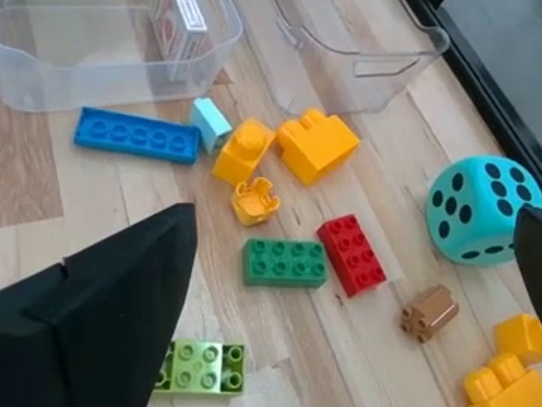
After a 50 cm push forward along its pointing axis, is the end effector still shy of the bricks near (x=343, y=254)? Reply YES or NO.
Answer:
NO.
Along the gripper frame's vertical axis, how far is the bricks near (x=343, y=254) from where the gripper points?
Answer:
Down by 17.7 cm.
